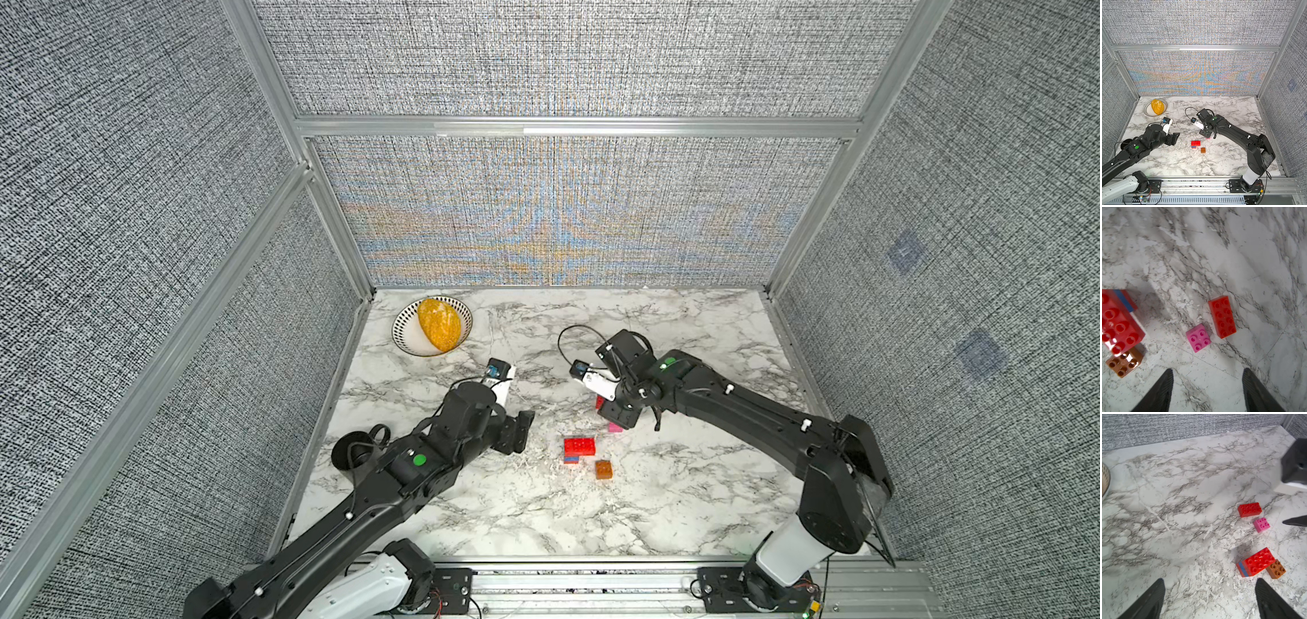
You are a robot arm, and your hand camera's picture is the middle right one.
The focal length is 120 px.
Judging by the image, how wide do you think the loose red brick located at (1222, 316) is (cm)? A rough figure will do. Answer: Roughly 4 centimetres.
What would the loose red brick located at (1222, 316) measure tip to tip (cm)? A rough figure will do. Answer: Roughly 7 centimetres.
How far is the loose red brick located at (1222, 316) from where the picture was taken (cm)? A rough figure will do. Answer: Roughly 20 centimetres.
